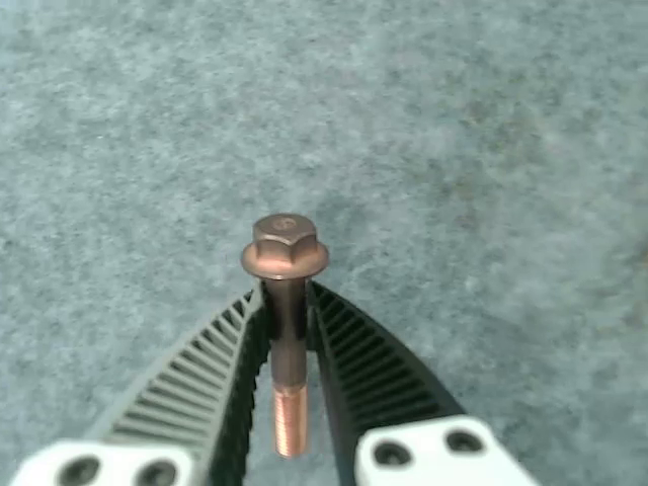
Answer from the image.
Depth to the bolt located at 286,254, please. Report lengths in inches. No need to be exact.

About 4 in

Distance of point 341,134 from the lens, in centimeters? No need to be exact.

About 15 cm

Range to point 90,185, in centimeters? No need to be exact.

About 14 cm

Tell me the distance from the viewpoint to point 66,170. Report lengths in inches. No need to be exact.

About 6 in

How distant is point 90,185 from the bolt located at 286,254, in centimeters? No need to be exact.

About 7 cm

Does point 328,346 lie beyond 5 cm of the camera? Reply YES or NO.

YES

